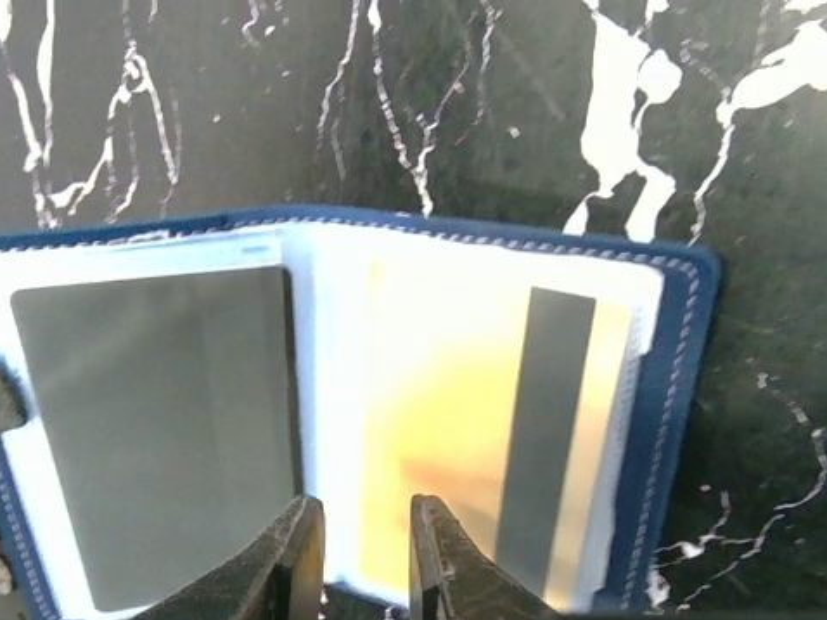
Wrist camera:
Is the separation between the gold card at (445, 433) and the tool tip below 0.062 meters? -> Yes
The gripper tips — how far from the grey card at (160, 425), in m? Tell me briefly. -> 0.046 meters in a straight line.
